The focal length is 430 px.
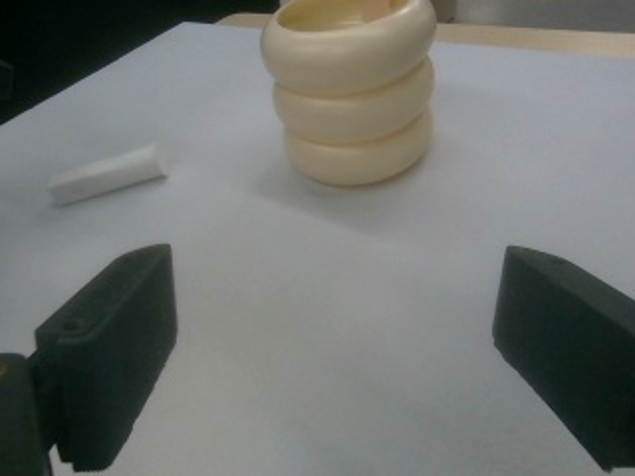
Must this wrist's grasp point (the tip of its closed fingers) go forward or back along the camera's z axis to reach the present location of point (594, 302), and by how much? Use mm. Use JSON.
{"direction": "back", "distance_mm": 38}

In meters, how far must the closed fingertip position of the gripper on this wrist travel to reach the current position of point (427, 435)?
0.11

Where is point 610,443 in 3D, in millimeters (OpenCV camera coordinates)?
(47, 33, 72)

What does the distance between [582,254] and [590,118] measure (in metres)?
0.13

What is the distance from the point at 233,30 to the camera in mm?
531

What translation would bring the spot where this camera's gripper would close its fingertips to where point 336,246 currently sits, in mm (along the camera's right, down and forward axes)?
(8, -1, 142)

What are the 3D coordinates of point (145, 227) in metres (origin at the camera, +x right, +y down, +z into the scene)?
(-0.119, -0.008, 0.291)

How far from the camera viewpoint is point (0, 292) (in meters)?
0.27

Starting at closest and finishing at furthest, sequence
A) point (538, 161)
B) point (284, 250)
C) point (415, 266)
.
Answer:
point (415, 266) < point (284, 250) < point (538, 161)

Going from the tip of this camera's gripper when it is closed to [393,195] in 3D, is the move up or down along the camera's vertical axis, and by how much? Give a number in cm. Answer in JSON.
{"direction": "up", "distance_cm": 3.4}

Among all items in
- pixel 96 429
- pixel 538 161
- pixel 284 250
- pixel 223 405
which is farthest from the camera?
pixel 538 161

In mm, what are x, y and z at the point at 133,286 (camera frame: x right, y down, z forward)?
(-33, 9, 76)

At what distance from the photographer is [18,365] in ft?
0.20

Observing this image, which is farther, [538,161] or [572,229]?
[538,161]

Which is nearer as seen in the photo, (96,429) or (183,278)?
(96,429)

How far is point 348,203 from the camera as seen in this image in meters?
0.28

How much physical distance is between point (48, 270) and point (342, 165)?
204 mm

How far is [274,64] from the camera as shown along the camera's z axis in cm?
24.3

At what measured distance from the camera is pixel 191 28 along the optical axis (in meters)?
0.56

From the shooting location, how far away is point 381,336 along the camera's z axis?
21.0cm

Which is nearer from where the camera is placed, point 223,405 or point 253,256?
point 223,405

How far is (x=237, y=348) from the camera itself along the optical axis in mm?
216

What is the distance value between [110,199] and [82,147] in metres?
0.10

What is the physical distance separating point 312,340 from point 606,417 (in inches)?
5.98

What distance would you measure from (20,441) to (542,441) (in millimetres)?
180

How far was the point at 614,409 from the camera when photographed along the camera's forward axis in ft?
0.23

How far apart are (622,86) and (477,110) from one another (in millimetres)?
106
